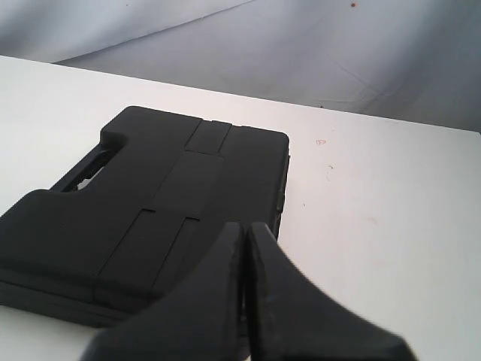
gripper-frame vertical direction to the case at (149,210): Down
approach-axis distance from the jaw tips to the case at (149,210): 169 mm
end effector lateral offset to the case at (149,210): Left by 72 mm
